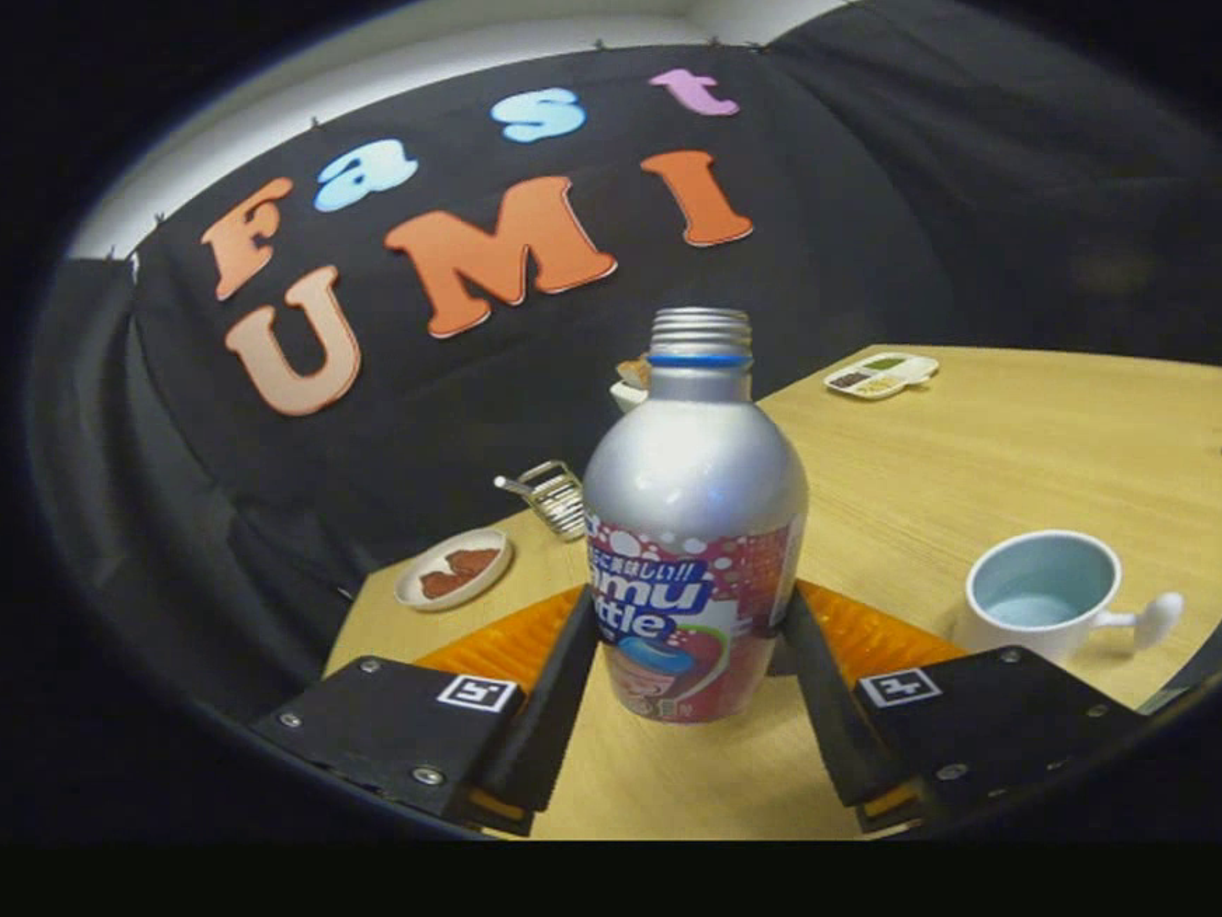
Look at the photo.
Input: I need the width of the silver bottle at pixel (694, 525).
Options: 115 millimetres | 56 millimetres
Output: 56 millimetres
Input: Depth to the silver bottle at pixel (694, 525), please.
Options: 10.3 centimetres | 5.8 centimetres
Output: 10.3 centimetres
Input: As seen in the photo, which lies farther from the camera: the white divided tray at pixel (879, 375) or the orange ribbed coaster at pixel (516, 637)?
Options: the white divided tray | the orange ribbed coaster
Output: the white divided tray
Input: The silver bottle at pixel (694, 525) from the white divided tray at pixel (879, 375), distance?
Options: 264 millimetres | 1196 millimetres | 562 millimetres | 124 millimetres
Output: 562 millimetres
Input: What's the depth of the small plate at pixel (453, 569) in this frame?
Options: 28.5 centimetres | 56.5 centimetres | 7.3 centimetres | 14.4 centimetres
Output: 56.5 centimetres
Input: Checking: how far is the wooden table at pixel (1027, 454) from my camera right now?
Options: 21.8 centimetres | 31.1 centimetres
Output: 31.1 centimetres
